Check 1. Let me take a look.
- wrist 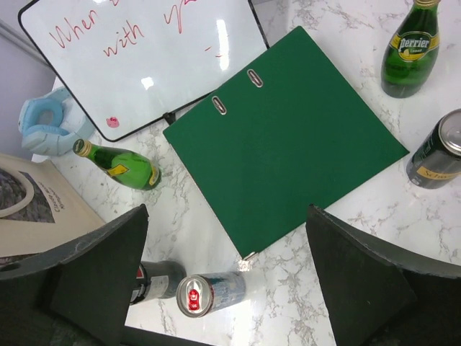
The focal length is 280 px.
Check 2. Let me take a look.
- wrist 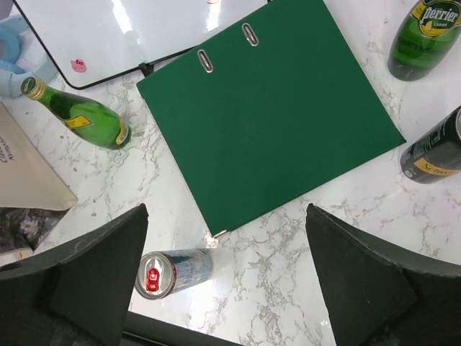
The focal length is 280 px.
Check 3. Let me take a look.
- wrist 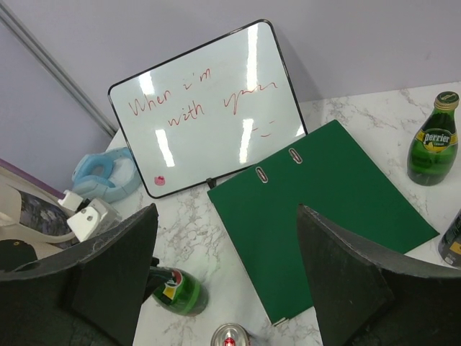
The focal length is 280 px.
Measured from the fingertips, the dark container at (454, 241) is 40 centimeters away.
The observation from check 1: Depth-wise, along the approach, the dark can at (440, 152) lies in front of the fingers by 13 centimeters.
